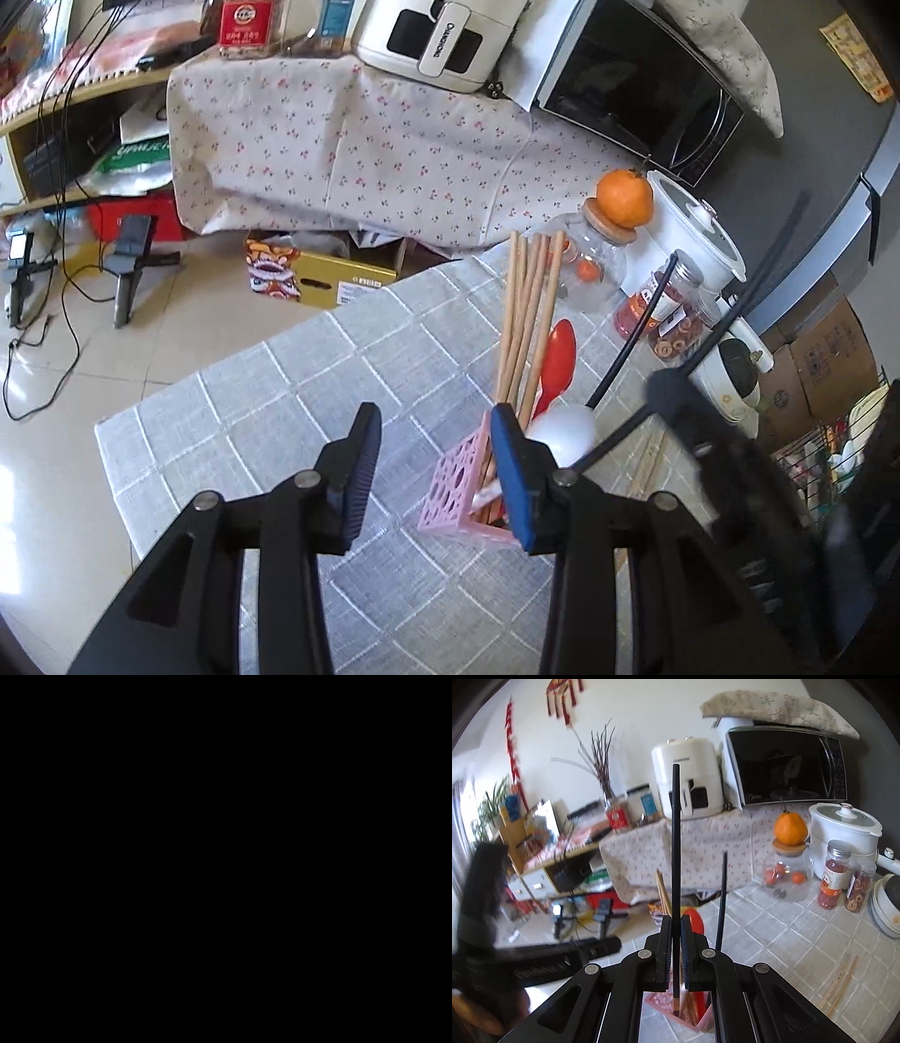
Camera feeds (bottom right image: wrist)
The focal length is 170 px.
For the holder near column 701, row 1019 and the spot at pixel column 570, row 847, which is farther from the camera?
(A) the holder near column 701, row 1019 (B) the spot at pixel column 570, row 847
(B)

Which is farther away in this picture, the spot at pixel column 607, row 893 or the spot at pixel column 724, row 784?
(A) the spot at pixel column 607, row 893 (B) the spot at pixel column 724, row 784
(A)

From the camera's point of view, how much farther is the spot at pixel column 566, row 792 than the spot at pixel column 743, row 854?
(A) 146 millimeters (B) 224 millimeters
(B)

Seen from the camera, which is farther off, the spot at pixel column 737, row 896 or the spot at pixel column 715, row 783?
(A) the spot at pixel column 737, row 896 (B) the spot at pixel column 715, row 783
(B)

